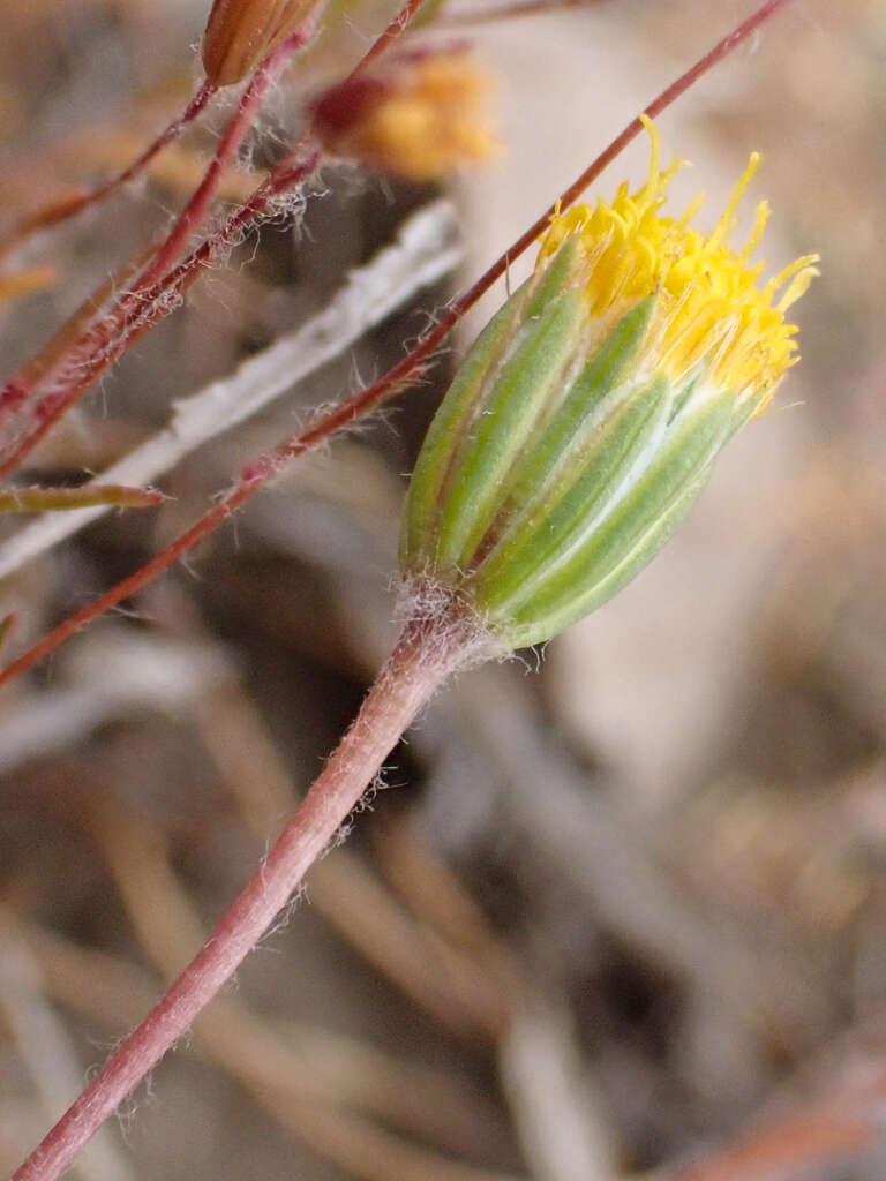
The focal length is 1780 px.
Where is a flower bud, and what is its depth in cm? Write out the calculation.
Position in the image: (595, 410)
Edges: (460, 601), (758, 158)
Size in the image = sqrt((758 - 460)^2 + (601 - 158)^2) = 534 px
Physical size: about 1.2 cm
Distance from the camera = focal length * physical size / size in the image = 1780 * 1.2 / 534 = 4.0 cm
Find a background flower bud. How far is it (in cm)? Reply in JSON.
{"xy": [410, 115], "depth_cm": 4.9}
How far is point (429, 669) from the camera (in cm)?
3.8
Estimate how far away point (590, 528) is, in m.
0.04
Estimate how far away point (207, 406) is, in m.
0.04
